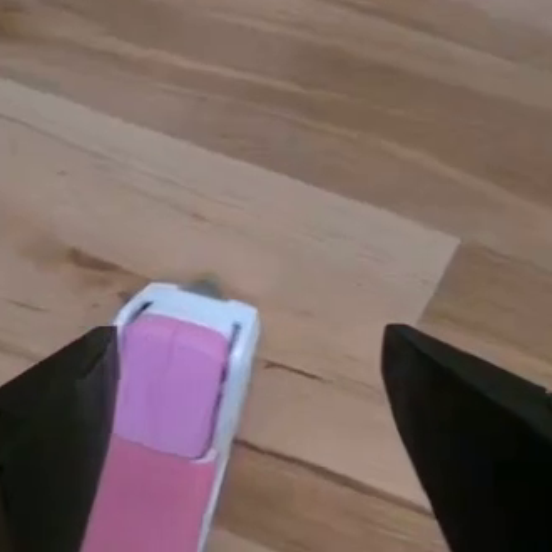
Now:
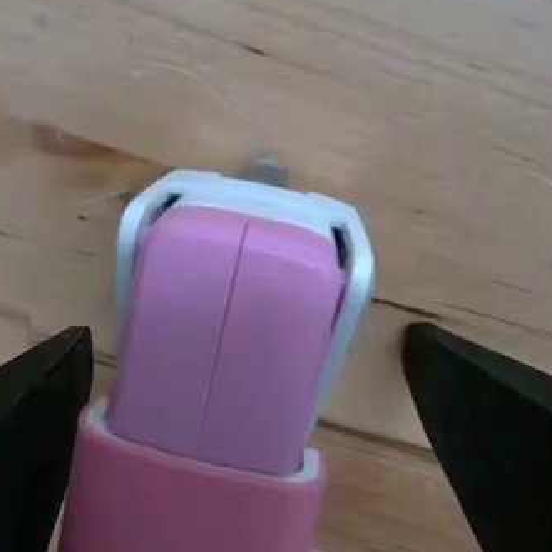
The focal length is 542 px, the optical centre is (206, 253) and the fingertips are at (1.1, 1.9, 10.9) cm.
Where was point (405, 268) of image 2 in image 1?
[294, 346]
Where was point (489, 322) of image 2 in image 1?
[347, 381]
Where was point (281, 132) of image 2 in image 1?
[217, 262]
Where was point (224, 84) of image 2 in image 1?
[183, 234]
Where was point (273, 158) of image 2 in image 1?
[213, 276]
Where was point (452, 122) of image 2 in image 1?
[315, 263]
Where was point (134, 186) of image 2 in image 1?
[128, 288]
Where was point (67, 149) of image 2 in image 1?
[90, 264]
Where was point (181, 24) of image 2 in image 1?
[157, 200]
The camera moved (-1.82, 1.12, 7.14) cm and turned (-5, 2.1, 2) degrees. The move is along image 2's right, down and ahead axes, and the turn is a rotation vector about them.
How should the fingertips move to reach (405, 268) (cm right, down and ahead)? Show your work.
Match in image 1: (294, 346)
Lens distortion: small
Corrected for the turn = (294, 346) rotated by (5, -2.1, -2) degrees = (275, 295)
Disparity in x = 275 - 405 = -130 px
Pixels from centre = 275 - 206 = 69 px
Depth = (focal length · move right - pixels from centre · move ahead) / disparity = (542 · (-1.82) - 69 · 7.14) / (-130) = (-986.44 - 492.66) / (-130) = -1479.1 / (-130) = 11.4 cm
Right of the camera = (x - centre x) · depth / focal length = (405 - 206) · 11.4 / 542 = 4.2 cm
Down from the camera = (y - centre y) · depth / focal length = (268 - 253) · 11.4 / 542 = 0.3 cm
Offset = (right, down, depth) - fingertips = (4.2, 0.3, 11.4) - (1.1, 1.9, 10.9) = (3.1, -1.6, 0.5) cm
Would closing now pinch that exact spot? maybe
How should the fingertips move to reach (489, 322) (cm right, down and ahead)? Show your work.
Match in image 1: (347, 381)
Lens distortion: small
Corrected for the turn = (347, 381) rotated by (5, -2.1, -2) degrees = (327, 327)
Disparity in x = 327 - 489 = -162 px
Pixels from centre = 327 - 206 = 121 px
Depth = (focal length · move right - pixels from centre · move ahead) / disparity = (542 · (-1.82) - 121 · 7.14) / (-162) = (-986.44 - 863.94) / (-162) = -1850.38 / (-162) = 11.4 cm
Right of the camera = (x - centre x) · depth / focal length = (489 - 206) · 11.4 / 542 = 6.0 cm
Down from the camera = (y - centre y) · depth / focal length = (322 - 253) · 11.4 / 542 = 1.5 cm
Offset = (right, down, depth) - fingertips = (6.0, 1.5, 11.4) - (1.1, 1.9, 10.9) = (4.9, -0.4, 0.5) cm
Would closing now pinch that exact spot? maybe
